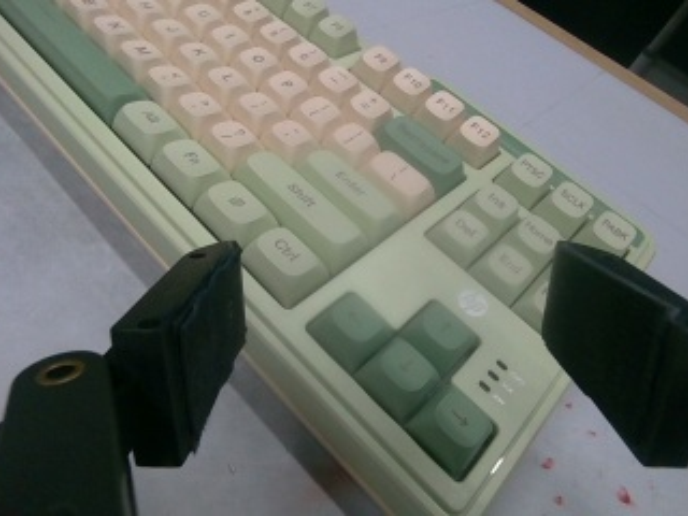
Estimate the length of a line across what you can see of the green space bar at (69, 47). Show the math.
Actual size ≈ 1.8 cm
Edge pixels: (52, 66), (85, 32)
Size in pixels = √((85 − 52)² + (66 − 32)²) = 47 px
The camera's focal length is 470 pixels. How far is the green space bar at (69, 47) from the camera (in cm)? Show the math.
Depth = focal length × actual size / size in pixels = 470 × 1.8 / 47 = 18.0 cm
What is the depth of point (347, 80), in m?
0.195
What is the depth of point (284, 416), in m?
0.139
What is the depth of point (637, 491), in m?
0.155
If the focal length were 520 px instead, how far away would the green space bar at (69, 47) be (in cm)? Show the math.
Depth = focal length × actual size / size in pixels = 520 × 1.8 / 47 = 19.9 cm
